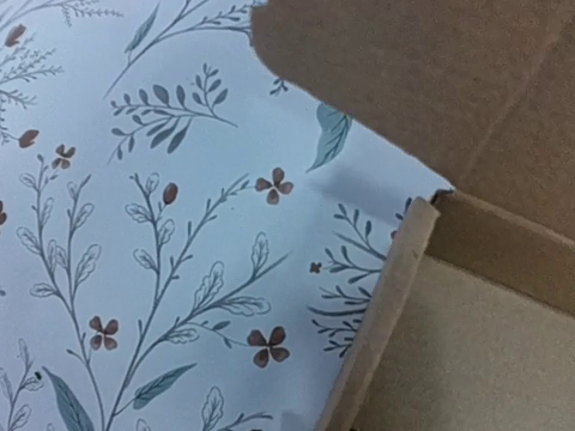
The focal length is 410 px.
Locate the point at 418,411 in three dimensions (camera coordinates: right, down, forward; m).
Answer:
(0.042, 0.062, 0.115)

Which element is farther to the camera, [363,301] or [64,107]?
[64,107]

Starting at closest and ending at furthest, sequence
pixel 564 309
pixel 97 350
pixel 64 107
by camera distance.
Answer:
pixel 564 309 < pixel 97 350 < pixel 64 107

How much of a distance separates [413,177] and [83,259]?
12.7 centimetres

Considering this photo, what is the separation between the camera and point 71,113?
0.160 meters

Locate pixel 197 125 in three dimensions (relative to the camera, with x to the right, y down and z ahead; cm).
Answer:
(-3.4, -3.5, 15.1)

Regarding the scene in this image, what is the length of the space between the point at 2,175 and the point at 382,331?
0.577 ft

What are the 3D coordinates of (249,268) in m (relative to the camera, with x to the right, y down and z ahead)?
(-0.013, 0.018, 0.137)

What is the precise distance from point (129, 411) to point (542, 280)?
14.7 cm

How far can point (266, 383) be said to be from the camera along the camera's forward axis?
0.128 meters

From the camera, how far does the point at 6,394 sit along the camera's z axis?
13.6 cm

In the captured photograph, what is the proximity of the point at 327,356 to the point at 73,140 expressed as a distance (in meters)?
0.134

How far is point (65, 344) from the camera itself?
138mm

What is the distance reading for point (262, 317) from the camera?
133 mm

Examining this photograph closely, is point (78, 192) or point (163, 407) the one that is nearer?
point (163, 407)

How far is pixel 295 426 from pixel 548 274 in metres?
0.094

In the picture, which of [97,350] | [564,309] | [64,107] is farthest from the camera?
[64,107]

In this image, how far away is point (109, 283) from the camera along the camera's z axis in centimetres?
14.1

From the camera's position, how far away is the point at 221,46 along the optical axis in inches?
6.23

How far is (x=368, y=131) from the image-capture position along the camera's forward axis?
0.143m

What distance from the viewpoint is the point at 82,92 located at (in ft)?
0.531

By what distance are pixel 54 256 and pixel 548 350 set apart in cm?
18.7

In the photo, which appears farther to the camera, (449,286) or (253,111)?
(253,111)
